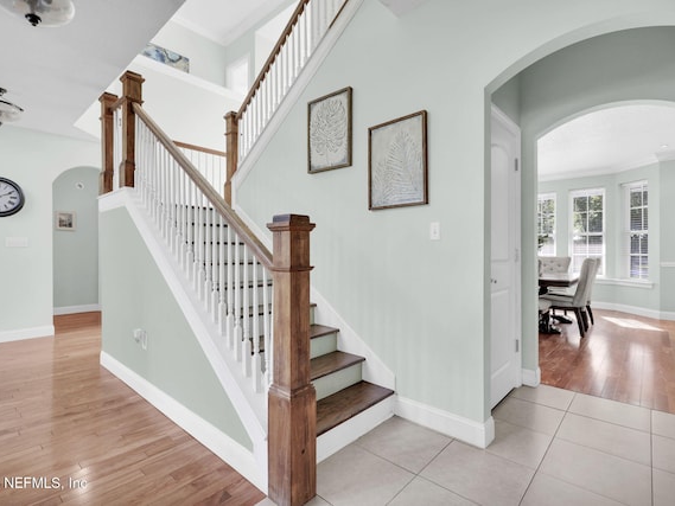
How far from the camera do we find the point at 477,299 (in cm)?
206

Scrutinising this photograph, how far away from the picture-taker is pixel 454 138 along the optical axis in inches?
84.4

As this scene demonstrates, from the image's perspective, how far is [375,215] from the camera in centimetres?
253

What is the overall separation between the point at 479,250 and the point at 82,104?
414 centimetres

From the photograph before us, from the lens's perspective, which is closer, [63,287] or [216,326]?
[216,326]

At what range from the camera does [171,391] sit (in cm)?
242

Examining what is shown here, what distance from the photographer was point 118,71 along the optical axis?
3.00 meters

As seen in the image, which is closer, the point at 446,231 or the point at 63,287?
the point at 446,231

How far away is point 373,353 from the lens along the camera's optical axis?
2.55 m

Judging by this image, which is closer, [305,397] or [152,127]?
[305,397]

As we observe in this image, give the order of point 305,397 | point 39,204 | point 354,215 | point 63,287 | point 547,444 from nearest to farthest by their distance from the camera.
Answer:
point 305,397, point 547,444, point 354,215, point 39,204, point 63,287

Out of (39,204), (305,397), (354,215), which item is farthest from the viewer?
(39,204)

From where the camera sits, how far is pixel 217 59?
22.8 ft

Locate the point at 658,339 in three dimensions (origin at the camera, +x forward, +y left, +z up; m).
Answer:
(4.44, -3.97, -1.07)

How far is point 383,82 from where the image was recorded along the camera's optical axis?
2.49 m

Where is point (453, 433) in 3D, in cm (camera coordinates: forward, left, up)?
(214, -69, -108)

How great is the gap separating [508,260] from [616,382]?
1471 millimetres

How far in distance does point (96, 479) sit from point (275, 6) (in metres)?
6.85

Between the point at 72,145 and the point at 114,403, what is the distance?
12.6 feet

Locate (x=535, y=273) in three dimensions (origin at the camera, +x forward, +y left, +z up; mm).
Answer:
(2969, -1637, -166)

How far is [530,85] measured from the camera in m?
2.88

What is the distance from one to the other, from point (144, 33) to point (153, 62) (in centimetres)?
322

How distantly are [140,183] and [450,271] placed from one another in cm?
249
